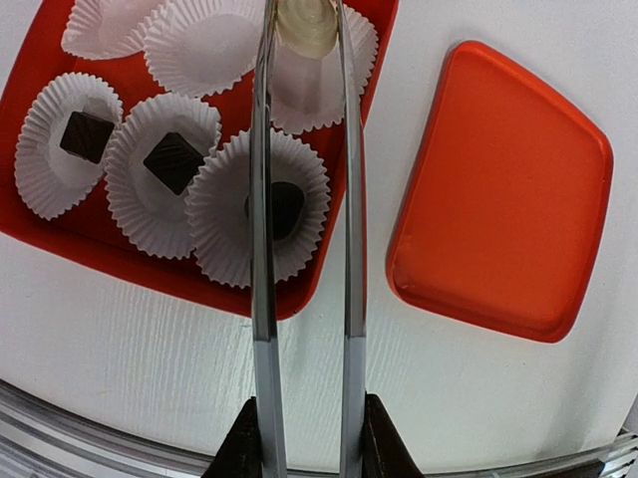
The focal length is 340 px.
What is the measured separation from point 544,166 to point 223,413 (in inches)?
11.52

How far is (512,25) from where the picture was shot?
0.202 metres

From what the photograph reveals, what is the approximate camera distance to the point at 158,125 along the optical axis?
171 millimetres

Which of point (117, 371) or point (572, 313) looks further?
point (572, 313)

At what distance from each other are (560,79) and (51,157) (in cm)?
38.2

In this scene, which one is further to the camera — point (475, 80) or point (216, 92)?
point (475, 80)

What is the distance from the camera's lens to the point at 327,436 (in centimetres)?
21.6

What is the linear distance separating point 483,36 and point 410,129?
105 mm

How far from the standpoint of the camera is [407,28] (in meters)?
0.193

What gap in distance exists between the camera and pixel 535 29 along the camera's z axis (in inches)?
8.09

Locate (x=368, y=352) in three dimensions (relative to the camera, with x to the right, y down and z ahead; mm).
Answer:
(36, 73, 211)

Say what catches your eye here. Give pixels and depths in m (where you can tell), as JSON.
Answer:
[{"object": "cream chocolate", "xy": [306, 25]}, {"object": "orange box", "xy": [150, 269]}, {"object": "dark chocolate", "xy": [85, 136], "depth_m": 0.158}, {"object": "orange lid", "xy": [498, 199], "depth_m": 0.212}]

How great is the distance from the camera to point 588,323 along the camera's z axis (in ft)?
0.788

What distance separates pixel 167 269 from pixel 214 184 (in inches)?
2.01

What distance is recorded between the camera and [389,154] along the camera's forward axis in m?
0.201

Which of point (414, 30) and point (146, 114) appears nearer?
point (146, 114)

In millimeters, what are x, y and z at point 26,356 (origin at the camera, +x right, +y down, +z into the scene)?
(-211, 86, 182)

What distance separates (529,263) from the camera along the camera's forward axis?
221mm
